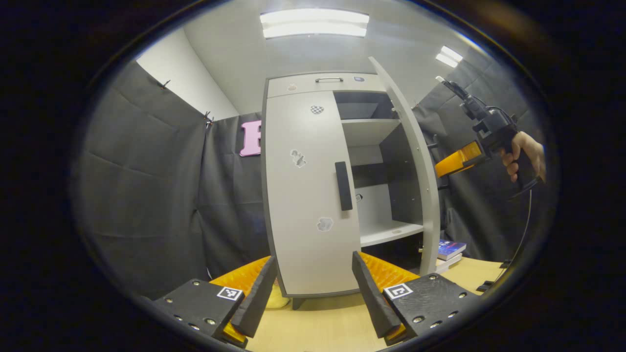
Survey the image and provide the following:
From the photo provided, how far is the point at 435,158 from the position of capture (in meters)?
0.636

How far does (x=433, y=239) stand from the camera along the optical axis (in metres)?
0.343

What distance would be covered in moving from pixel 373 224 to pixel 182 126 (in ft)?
4.697

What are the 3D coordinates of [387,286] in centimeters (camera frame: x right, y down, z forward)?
(5.3, 8.4, 7.3)

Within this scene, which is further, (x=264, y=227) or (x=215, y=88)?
(x=215, y=88)

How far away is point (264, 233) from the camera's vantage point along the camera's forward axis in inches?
38.47

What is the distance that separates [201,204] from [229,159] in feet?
1.467

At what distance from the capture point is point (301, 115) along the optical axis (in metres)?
0.521

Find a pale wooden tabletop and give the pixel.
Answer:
[318,327]

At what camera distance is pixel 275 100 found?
549mm

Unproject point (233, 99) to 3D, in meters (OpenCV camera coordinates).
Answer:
(-1.297, -1.533, 2.086)

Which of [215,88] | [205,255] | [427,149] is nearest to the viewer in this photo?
[427,149]

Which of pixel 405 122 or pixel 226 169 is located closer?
pixel 405 122

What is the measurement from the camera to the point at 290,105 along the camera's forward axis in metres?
0.535

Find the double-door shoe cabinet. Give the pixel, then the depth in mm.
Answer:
[313, 195], 461 mm

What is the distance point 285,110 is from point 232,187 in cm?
76.6

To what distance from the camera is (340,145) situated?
19.04 inches

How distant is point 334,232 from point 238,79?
2512mm

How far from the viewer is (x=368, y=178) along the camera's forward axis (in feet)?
2.360
